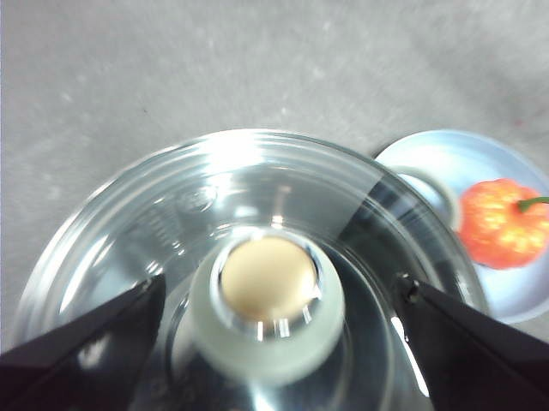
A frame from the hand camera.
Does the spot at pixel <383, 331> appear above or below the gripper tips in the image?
below
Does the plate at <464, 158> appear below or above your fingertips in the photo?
above
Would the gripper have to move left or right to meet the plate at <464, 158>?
right
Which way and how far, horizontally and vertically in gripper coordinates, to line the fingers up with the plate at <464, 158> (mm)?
right: 199 mm / down: 29 mm
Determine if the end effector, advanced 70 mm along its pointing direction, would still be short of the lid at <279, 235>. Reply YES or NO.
NO
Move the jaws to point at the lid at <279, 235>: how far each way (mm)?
left: 1 mm / up: 2 mm
